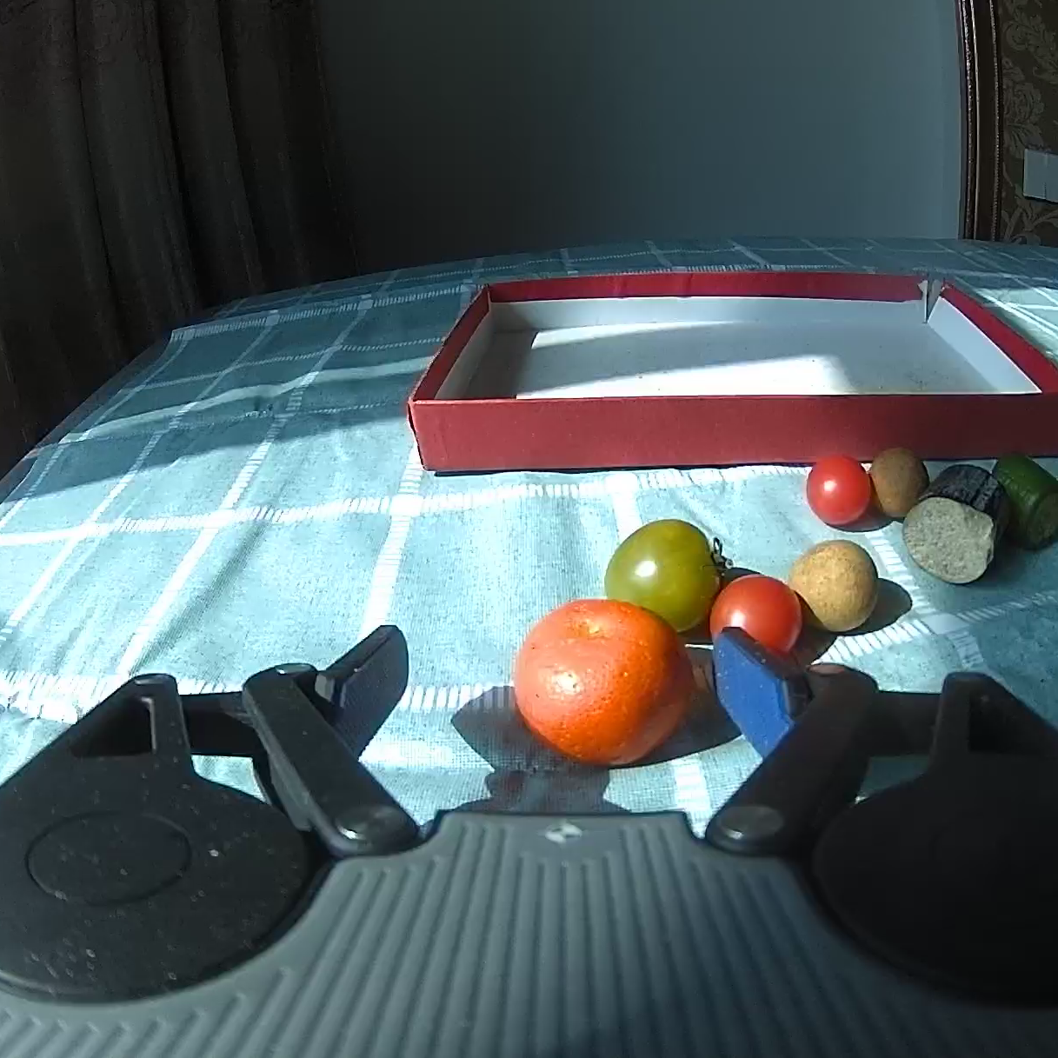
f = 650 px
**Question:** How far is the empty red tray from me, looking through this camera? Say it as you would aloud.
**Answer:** two hundred sixty millimetres

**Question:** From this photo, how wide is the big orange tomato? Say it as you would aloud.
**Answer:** forty-four millimetres

